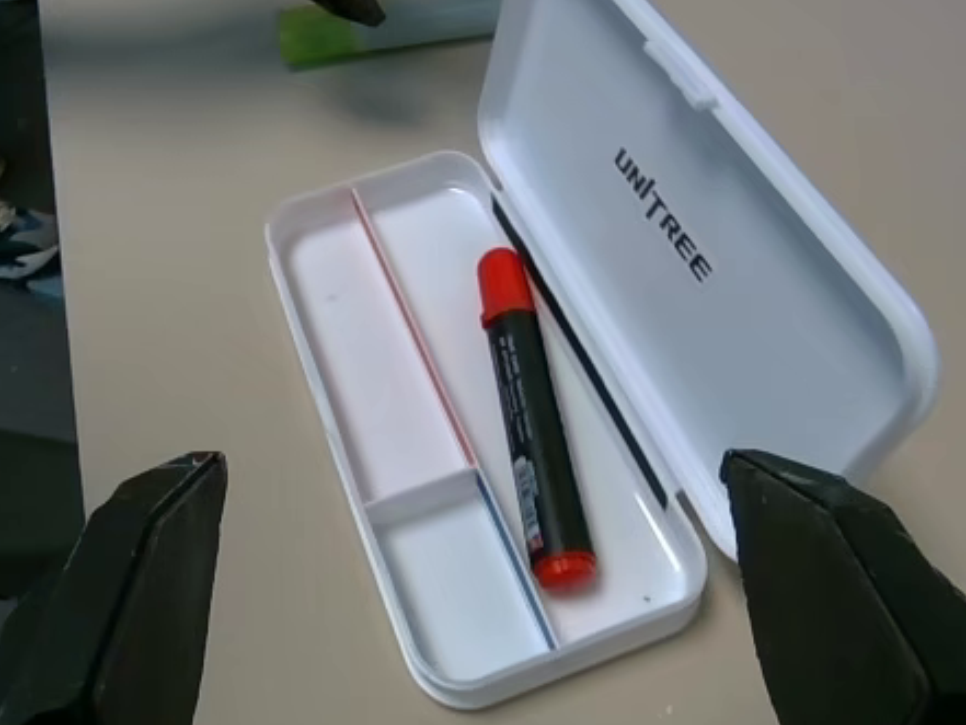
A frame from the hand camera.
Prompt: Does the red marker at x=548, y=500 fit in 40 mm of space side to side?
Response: yep

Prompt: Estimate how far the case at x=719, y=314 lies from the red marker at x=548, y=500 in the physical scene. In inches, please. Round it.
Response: 3 in

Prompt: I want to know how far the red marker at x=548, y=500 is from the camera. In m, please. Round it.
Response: 0.25 m

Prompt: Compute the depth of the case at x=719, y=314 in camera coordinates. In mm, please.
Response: 227 mm

